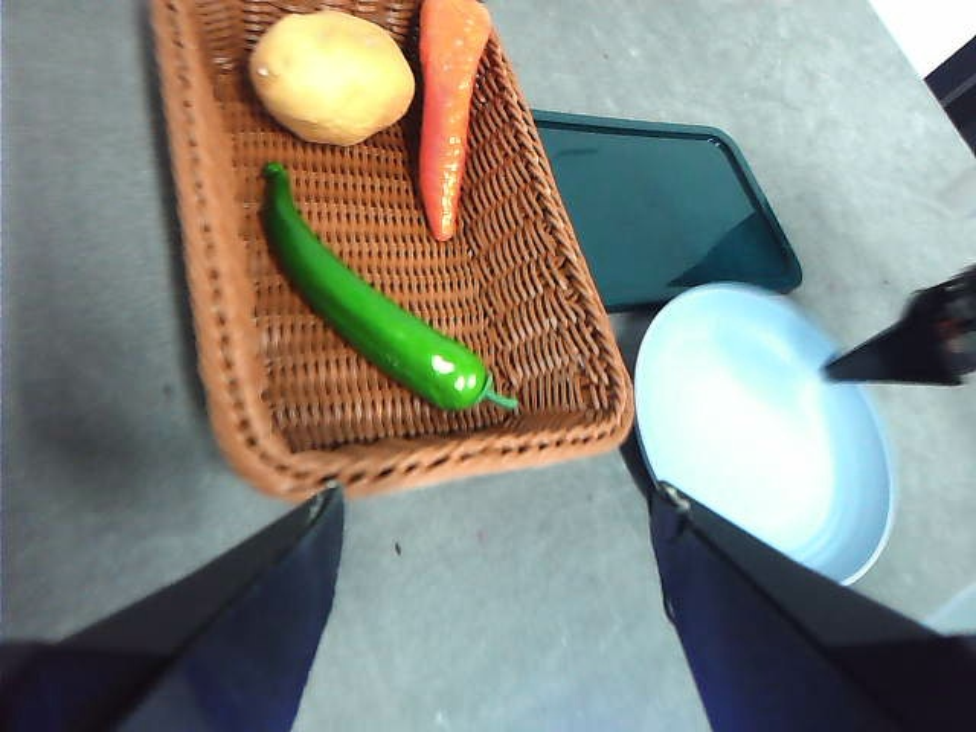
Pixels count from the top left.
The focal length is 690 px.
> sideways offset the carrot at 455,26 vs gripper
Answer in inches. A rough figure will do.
left 1 in
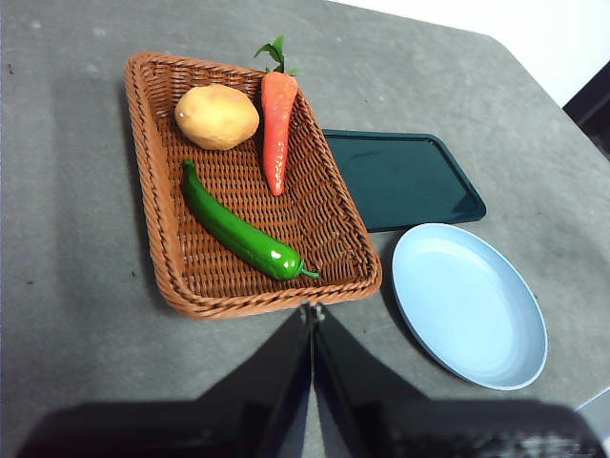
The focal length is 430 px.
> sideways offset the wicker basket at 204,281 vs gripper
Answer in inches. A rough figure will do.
left 4 in
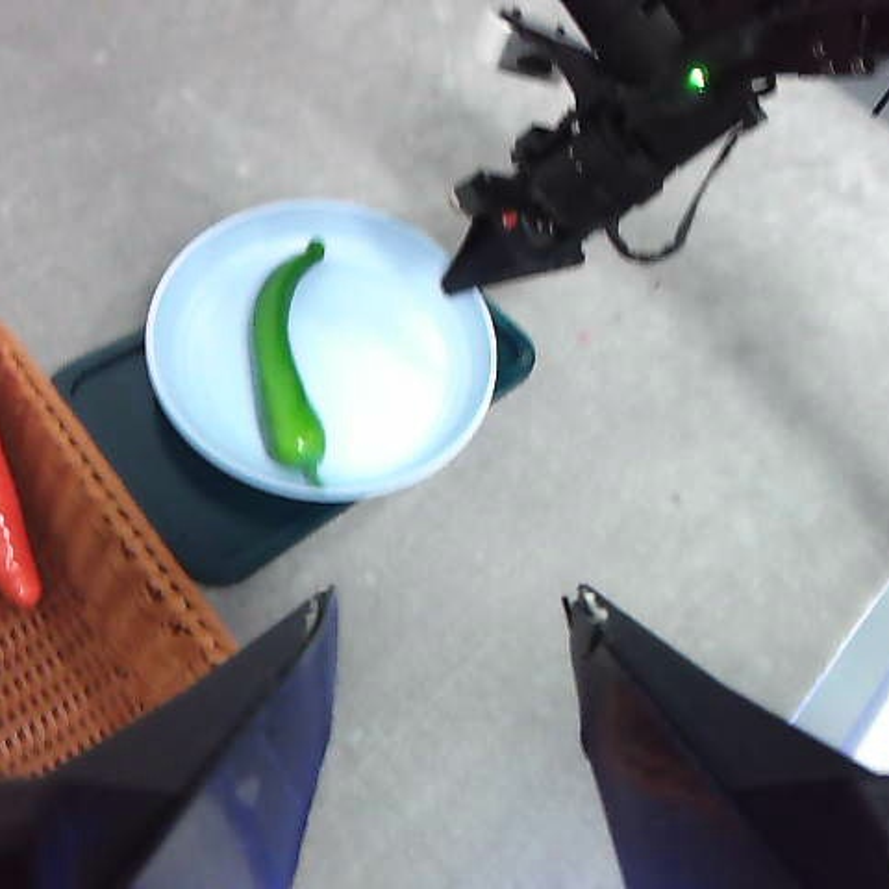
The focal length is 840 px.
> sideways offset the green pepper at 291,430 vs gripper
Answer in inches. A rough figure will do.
left 4 in
